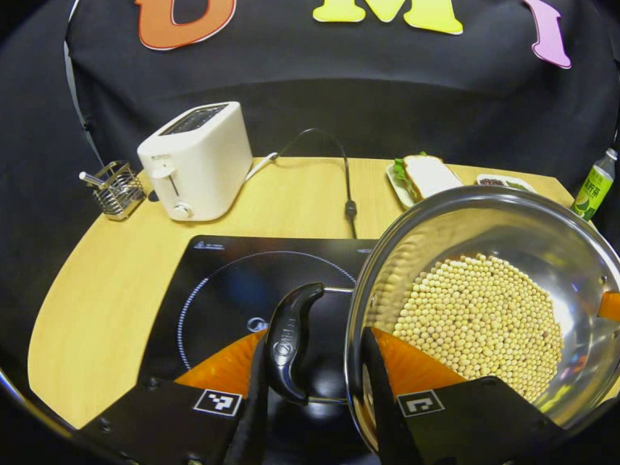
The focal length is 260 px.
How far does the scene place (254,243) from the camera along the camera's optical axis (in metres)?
0.30

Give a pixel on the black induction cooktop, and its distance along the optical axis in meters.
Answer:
(234, 282), 0.263 meters

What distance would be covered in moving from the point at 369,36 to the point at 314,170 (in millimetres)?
356

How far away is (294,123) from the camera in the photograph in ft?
1.77

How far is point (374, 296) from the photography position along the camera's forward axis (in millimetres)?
147

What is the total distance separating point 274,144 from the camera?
0.58 meters

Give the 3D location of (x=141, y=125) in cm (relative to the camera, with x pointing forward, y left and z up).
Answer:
(52.8, 46.1, 31.7)

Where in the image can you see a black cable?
(351, 211)

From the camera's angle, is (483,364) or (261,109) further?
(261,109)

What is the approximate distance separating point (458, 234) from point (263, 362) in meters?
0.18

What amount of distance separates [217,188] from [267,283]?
199 millimetres

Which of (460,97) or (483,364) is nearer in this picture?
(483,364)

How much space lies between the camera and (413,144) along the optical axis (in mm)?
555

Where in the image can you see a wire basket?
(116, 190)

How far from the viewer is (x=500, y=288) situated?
180 millimetres

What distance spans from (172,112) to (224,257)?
1.622ft

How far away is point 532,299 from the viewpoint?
0.17 m

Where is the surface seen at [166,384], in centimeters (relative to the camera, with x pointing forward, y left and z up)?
(6.8, 5.4, -6.4)

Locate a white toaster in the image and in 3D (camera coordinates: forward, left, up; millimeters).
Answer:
(200,160), at (319, 152, 110)

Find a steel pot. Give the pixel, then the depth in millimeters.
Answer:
[500,226], 185 millimeters

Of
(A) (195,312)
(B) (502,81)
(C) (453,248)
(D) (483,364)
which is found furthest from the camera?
(B) (502,81)

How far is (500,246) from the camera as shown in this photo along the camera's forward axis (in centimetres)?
19.4
